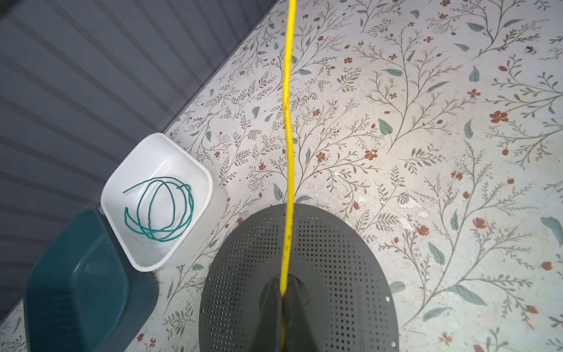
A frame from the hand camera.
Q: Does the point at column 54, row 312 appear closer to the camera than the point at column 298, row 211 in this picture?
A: No.
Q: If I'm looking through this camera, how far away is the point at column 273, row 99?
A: 42.1 cm.
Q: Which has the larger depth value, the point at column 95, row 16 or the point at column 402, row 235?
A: The point at column 95, row 16.
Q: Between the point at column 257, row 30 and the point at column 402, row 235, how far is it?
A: 58.8 cm.
